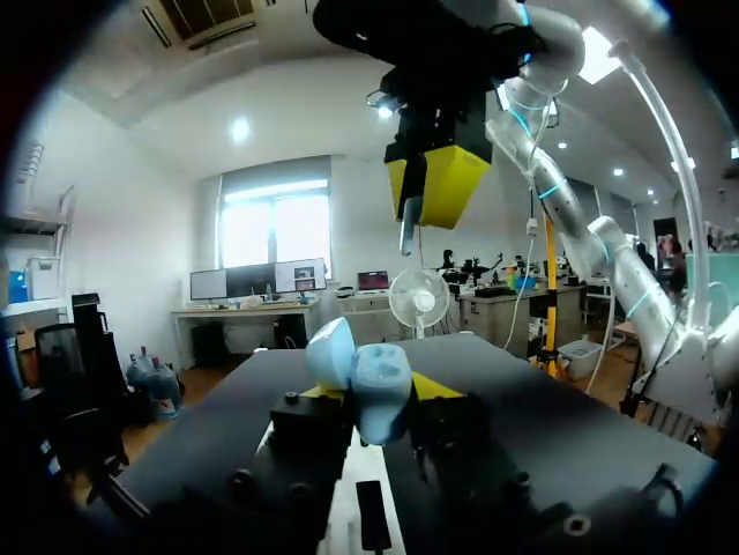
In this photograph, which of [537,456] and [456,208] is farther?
[537,456]

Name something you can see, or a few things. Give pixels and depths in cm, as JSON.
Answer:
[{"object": "case", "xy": [380, 392], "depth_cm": 8.1}]

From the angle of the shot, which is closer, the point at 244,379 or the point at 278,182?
the point at 244,379

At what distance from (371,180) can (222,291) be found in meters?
2.20

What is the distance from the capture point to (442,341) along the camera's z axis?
68.0 cm

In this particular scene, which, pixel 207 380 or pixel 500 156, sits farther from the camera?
pixel 500 156

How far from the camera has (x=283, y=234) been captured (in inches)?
110.69

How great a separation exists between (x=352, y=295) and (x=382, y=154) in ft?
6.04

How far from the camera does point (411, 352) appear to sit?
61.5 cm

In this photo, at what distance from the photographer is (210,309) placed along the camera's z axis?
2.05 m

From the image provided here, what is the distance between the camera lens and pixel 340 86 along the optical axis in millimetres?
1596

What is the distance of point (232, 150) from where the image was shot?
2.15 meters

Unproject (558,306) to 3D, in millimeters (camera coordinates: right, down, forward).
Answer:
(1475, 201, 1612)

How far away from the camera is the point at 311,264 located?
8.088 ft

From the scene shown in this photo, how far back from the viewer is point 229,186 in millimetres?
2639

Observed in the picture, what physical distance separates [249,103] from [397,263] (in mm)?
2375

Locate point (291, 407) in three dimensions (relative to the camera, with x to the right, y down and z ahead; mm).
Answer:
(-29, 41, 68)

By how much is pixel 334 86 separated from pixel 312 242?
180.0cm
